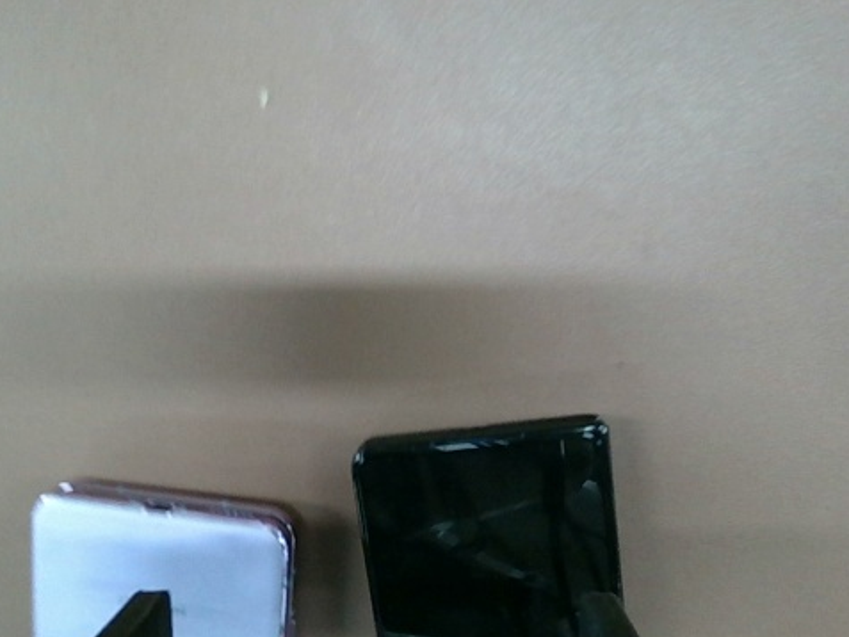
Question: If a vertical line swept across the image from left to right, which would it hit last: the white phone at pixel (107, 540) or the long slim black phone at pixel (488, 525)?
Answer: The long slim black phone.

Question: Would a rightward swipe starting at the white phone at pixel (107, 540), as seen by the camera, head toward the long slim black phone at pixel (488, 525)?
Answer: Yes.

